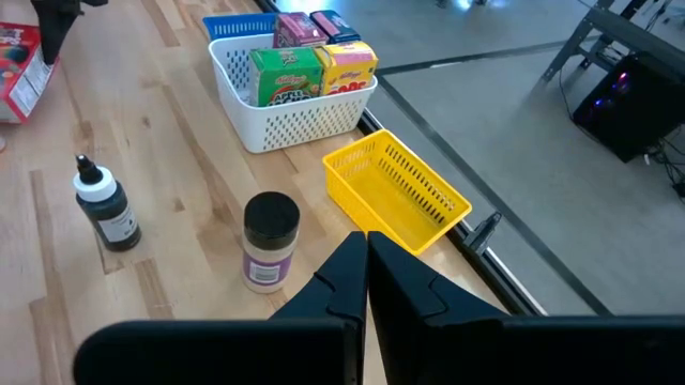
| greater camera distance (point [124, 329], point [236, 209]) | Point [236, 209]. |
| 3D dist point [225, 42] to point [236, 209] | 22 centimeters. |
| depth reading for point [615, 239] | 168 centimeters. |
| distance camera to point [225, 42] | 45 centimeters. |
